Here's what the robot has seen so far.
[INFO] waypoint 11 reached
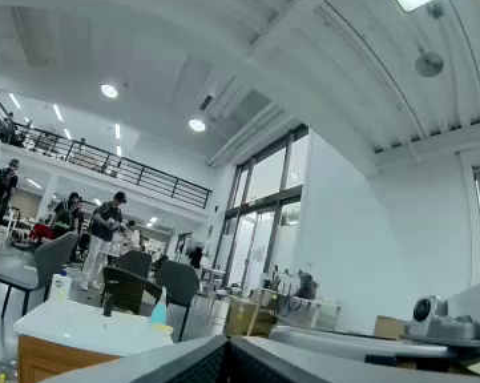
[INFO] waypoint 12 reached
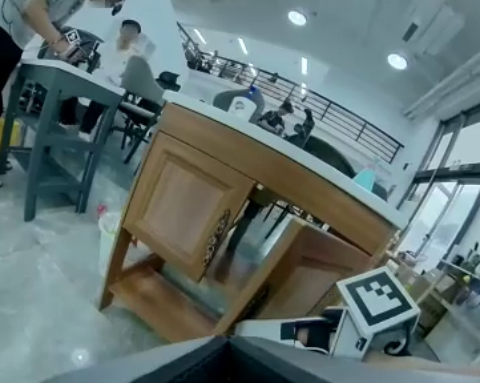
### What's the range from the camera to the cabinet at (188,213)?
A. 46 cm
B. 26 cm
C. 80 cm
A

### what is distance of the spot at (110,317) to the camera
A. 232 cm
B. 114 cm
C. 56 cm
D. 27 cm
C

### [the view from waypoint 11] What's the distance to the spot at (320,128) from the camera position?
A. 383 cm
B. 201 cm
B

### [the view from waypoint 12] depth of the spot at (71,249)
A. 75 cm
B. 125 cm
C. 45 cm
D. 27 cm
A

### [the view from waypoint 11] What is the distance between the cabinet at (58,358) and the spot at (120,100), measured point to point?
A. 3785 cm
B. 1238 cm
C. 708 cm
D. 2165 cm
C

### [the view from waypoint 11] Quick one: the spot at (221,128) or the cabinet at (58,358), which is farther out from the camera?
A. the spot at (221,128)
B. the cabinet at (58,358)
A

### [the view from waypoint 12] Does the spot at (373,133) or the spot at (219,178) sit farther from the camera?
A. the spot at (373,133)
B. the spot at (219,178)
A

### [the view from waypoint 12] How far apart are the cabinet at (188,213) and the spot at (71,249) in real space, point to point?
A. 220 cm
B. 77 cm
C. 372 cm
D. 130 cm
B

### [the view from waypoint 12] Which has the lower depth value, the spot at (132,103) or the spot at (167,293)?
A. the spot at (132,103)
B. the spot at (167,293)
B

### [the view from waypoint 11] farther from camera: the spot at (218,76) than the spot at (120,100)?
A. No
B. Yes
A

